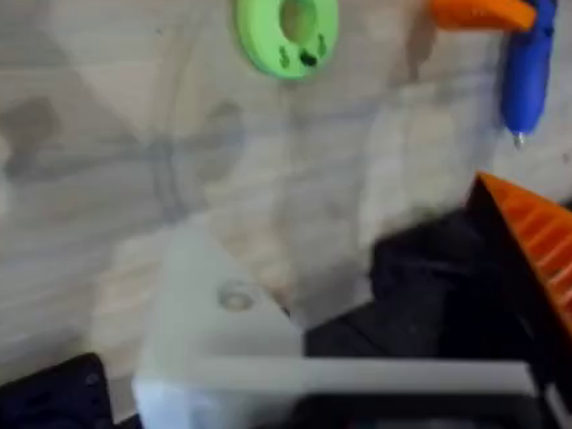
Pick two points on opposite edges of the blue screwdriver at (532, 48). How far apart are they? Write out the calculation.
Actual size ≈ 5.1 cm
Opposite edges: (509, 45), (551, 51)
Size in pixels = sqrt((551 - 509)^2 + (51 - 45)^2) = 42 px
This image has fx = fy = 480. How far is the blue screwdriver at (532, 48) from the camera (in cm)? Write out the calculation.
Depth = focal length * actual size / size in pixels = 480 * 5.1 / 42 = 58.3 cm
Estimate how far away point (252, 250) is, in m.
0.409
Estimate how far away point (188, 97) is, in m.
0.349
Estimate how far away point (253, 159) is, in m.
0.394
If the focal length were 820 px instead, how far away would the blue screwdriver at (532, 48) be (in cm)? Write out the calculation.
Depth = focal length * actual size / size in pixels = 820 * 5.1 / 42 = 99.6 cm
